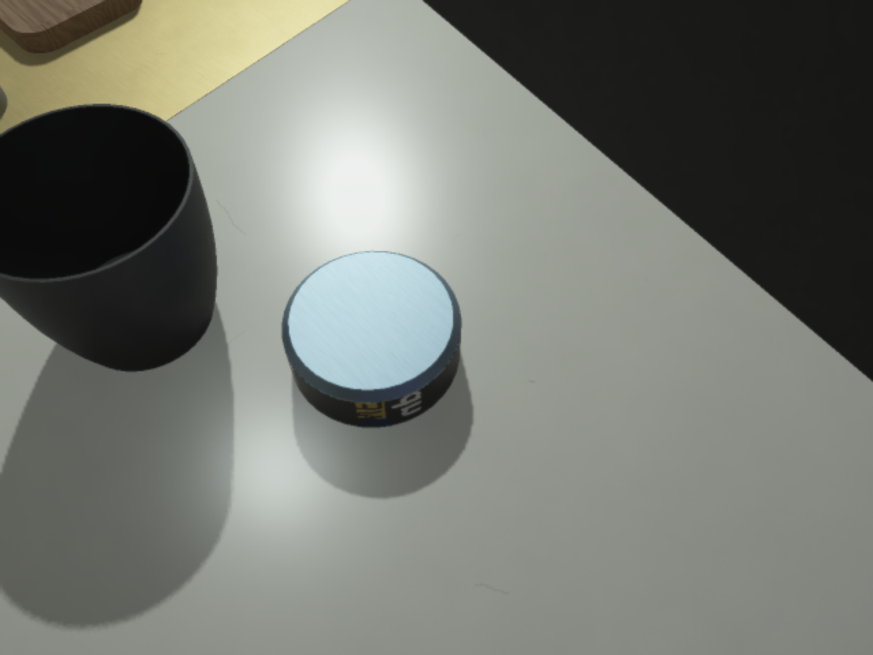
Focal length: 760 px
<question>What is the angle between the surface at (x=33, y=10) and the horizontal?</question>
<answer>0 deg</answer>
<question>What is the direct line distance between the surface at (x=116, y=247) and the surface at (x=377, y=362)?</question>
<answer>17 cm</answer>
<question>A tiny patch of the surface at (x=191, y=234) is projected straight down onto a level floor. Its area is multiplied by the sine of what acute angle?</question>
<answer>2 deg</answer>
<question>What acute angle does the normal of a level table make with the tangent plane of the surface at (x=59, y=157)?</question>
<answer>3 deg</answer>
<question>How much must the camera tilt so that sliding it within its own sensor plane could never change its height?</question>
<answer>33 deg</answer>
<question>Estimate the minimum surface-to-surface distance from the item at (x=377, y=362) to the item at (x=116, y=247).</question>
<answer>4 cm</answer>
